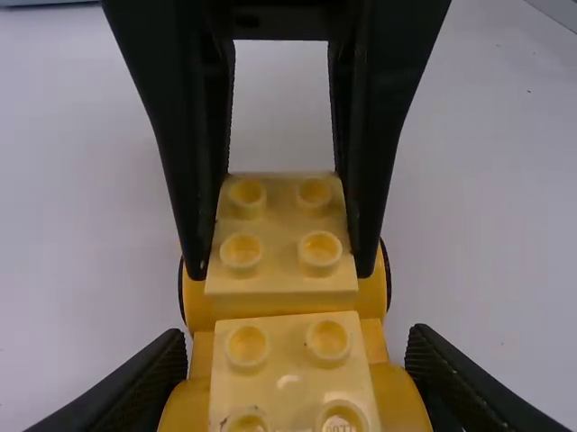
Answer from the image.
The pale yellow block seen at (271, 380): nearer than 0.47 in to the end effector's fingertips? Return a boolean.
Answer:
false
